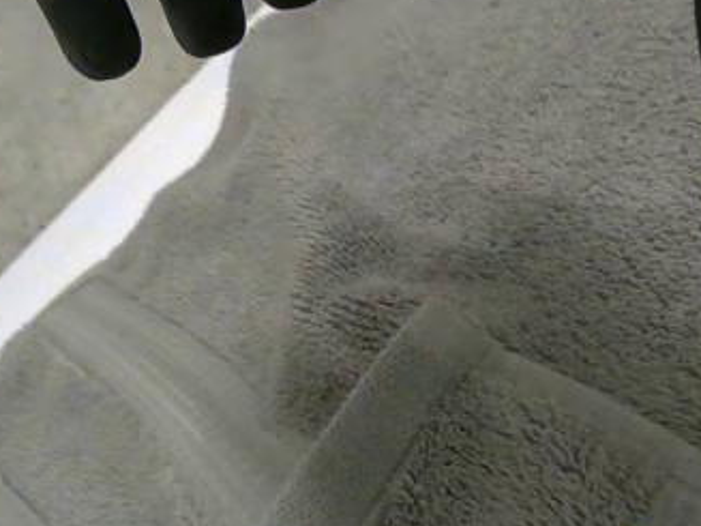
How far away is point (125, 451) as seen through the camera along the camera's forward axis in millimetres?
287

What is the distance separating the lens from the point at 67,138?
23.00 inches

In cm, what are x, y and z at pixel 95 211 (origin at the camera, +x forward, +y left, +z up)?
(53.1, 15.6, 3.2)

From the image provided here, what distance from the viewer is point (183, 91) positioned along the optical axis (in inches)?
23.60

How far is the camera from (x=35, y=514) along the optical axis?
0.302 meters

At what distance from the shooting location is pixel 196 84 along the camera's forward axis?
0.586 metres

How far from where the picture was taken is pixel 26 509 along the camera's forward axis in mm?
309

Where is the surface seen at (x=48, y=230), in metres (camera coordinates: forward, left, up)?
(0.574, 0.199, 0.022)

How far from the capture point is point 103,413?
311mm

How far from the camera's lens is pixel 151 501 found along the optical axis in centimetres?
26.1
